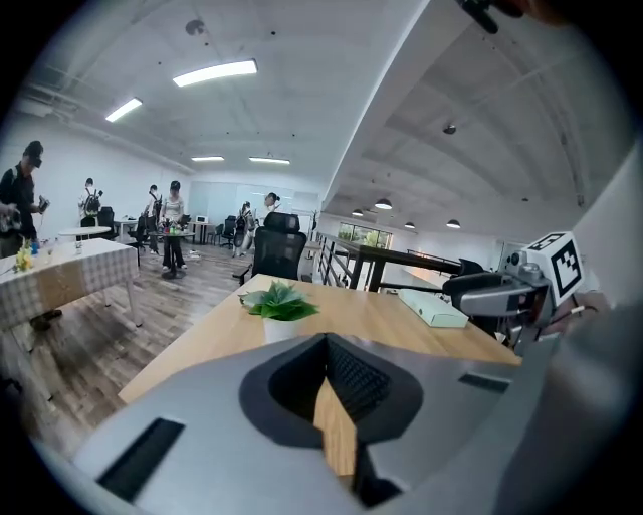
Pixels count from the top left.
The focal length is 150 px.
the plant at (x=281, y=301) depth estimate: 1 ft.
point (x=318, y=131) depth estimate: 11 ft.
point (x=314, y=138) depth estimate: 12 ft.
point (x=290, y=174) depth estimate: 17 ft.
